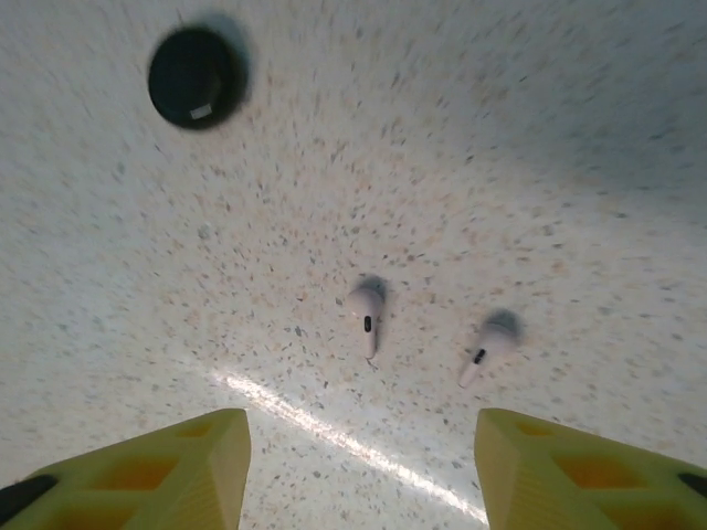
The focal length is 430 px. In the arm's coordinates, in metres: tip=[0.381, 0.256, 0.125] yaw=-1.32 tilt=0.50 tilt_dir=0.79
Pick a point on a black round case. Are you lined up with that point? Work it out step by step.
Black round case: at (197, 76)
Where the gripper would land: (424, 336)
Error right in the picture: about -0.102 m
Error up in the picture: about 0.121 m
Picture right, in the arm's axes = (cos(yaw), sin(yaw)) = (cos(-1.32), sin(-1.32)) = (0.248, -0.969)
Picture up, in the arm's axes = (-sin(yaw), cos(yaw)) = (0.969, 0.248)
Move = error right * picture right + error up * picture up = -0.102 * (0.248, -0.969) + 0.121 * (0.969, 0.248) = (0.092, 0.129) m
Target = tip + move = (0.381, 0.256) + (0.092, 0.129) = (0.473, 0.385) m
Distance to move = sqrt(0.092^2 + 0.129^2) = 0.158 m
Lined up (within 0.02 m)? 0.158 >= 0.02, so no
